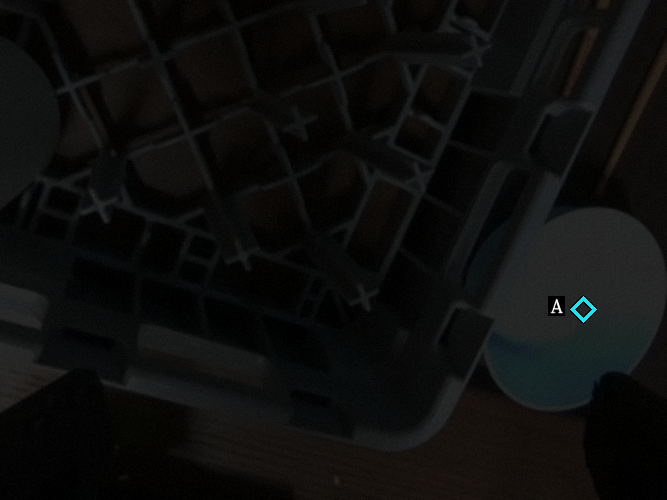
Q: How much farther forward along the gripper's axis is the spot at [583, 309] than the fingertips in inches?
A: 9.4 inches
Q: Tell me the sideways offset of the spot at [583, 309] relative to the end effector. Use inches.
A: 6.0 inches right
